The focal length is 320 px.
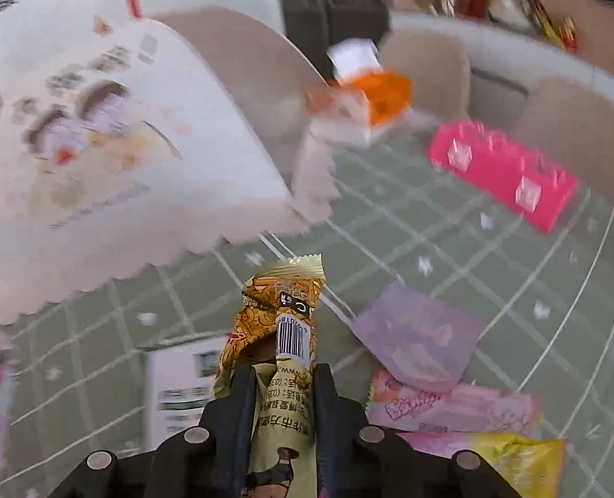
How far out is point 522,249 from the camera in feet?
0.827

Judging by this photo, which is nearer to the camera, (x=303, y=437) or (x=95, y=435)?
(x=303, y=437)

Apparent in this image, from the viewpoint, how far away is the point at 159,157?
10.40 inches

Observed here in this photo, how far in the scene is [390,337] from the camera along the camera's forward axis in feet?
0.654

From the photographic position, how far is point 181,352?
0.551 ft

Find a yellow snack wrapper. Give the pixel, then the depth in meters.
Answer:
(272, 406), 0.094 meters

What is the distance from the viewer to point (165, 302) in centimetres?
23.4

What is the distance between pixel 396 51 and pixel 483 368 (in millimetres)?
1097

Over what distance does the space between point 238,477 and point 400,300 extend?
0.180 metres

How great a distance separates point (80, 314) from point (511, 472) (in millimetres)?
334

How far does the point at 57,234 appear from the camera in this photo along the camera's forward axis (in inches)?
9.70

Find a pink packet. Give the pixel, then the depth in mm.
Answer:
(451,406), 161 mm

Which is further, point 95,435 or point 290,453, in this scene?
point 95,435

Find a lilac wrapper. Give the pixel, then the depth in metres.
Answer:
(420,339), 0.197 metres

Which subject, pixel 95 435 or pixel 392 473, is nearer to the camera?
pixel 392 473

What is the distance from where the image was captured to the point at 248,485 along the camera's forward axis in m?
0.074

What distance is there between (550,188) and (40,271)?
530mm

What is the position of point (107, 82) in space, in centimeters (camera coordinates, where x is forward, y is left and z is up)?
(24.3, 18.9, 17.3)

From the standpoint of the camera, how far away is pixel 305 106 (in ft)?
1.302

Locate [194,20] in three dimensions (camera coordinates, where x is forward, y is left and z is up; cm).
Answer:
(36.6, 15.3, 34.6)
